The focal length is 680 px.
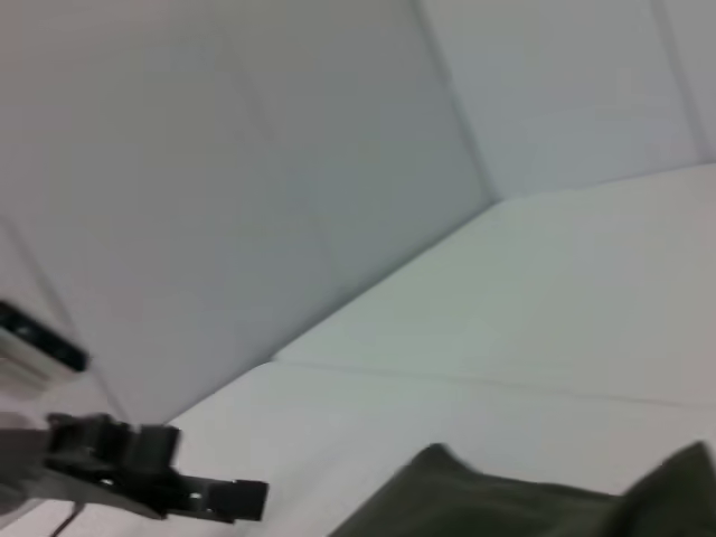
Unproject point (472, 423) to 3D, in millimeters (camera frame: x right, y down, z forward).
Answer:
(90, 128, 565)

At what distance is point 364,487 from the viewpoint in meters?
0.536

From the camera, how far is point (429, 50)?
1178 mm

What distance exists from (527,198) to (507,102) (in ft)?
0.592

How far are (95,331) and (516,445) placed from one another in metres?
0.538

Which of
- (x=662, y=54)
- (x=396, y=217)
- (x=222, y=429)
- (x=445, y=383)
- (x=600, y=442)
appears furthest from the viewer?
(x=396, y=217)

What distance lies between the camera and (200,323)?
90.6cm

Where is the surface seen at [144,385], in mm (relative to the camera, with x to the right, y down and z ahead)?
(-276, 145, 855)

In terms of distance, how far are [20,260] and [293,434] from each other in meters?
0.371

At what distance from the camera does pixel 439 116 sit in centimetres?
119.3

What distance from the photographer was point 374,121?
3.626ft

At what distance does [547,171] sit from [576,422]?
738 millimetres

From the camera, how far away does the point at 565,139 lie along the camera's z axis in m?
1.116

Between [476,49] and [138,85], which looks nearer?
[138,85]

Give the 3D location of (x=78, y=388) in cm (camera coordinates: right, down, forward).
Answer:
(-33.6, 14.0, 80.4)

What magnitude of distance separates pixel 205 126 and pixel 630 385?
25.08 inches

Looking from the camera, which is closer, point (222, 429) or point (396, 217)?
point (222, 429)

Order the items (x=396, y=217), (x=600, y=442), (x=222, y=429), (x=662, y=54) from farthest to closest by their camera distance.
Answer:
(x=396, y=217) → (x=662, y=54) → (x=222, y=429) → (x=600, y=442)

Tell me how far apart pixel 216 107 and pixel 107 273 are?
269 millimetres

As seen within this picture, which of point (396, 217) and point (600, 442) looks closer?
point (600, 442)

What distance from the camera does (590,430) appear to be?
0.490 m

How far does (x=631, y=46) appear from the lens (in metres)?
0.975

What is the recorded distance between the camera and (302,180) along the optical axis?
1.015m
